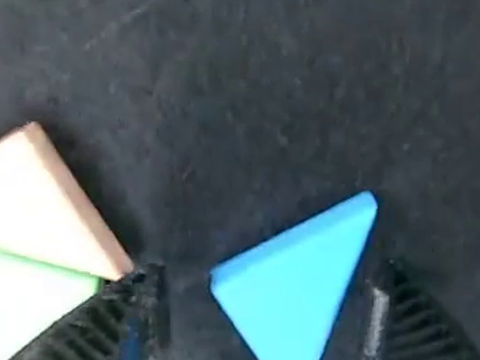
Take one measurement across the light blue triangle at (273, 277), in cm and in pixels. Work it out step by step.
True size ≈ 2.3 cm
Opposite edges: (228, 260), (340, 304)
Apparent size = sqrt((340 - 228)^2 + (304 - 260)^2) = 120 px
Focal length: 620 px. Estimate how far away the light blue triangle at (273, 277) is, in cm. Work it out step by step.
Distance = focal length * true size / apparent size = 620 * 2.3 / 120 = 11.9 cm
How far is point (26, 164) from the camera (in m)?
0.115
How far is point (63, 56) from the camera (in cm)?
11.2
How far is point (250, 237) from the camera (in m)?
0.123
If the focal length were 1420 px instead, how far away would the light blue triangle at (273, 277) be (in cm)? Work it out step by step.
Distance = focal length * true size / apparent size = 1420 * 2.3 / 120 = 27.2 cm
